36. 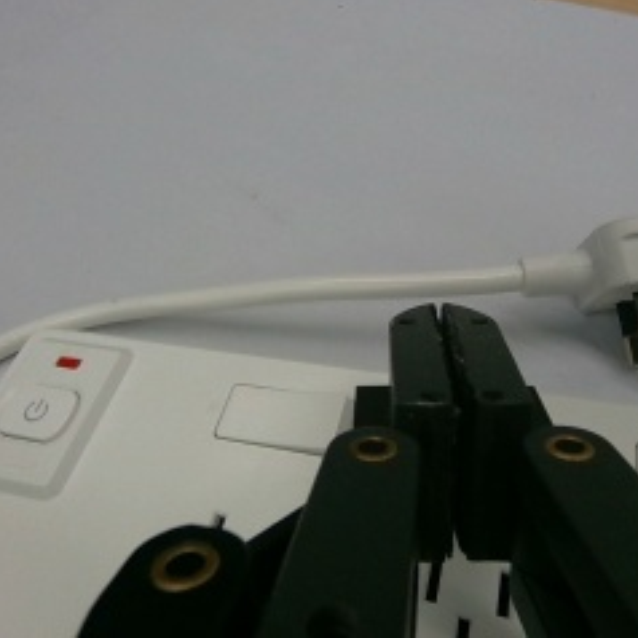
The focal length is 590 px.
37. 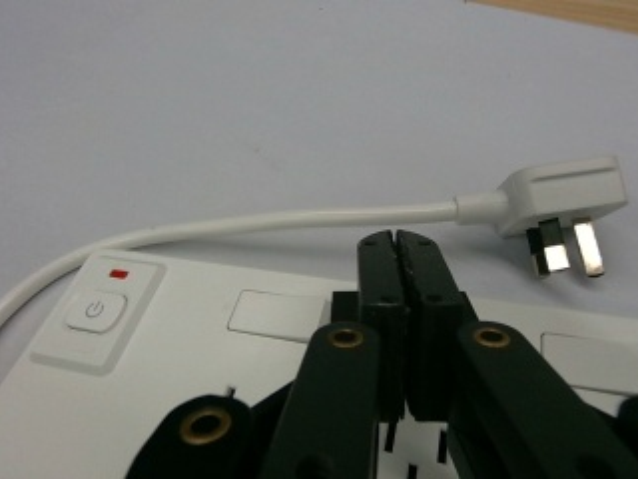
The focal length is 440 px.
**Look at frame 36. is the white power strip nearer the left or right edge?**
left

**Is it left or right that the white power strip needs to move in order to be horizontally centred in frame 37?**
right

